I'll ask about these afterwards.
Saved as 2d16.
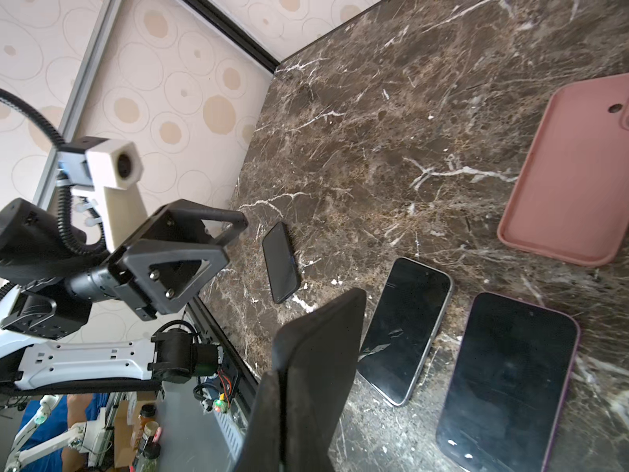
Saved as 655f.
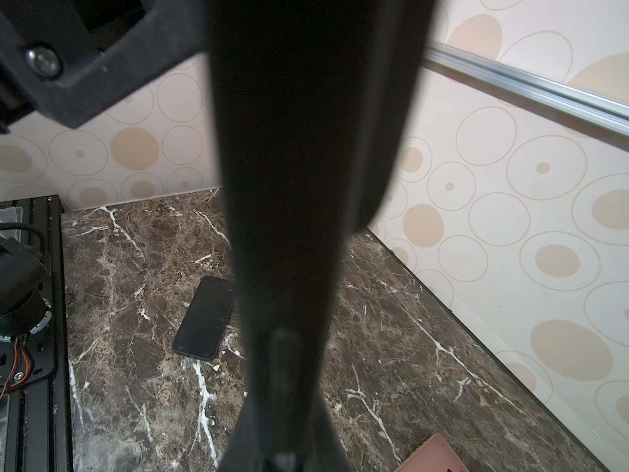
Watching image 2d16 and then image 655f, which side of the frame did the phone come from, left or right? Right.
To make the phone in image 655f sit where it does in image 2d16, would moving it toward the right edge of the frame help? Yes.
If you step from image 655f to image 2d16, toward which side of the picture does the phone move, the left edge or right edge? Right edge.
